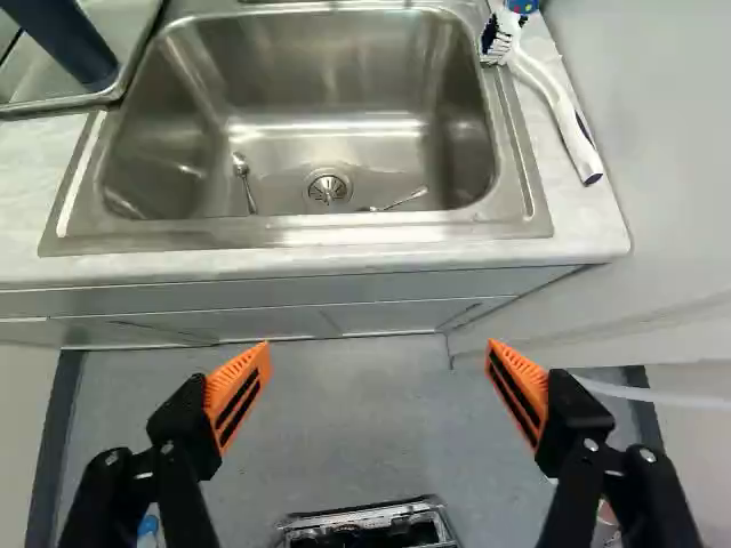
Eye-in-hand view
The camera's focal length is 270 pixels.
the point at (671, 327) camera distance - 29.5 centimeters
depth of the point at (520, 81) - 40.4 centimeters
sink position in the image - (331, 67)
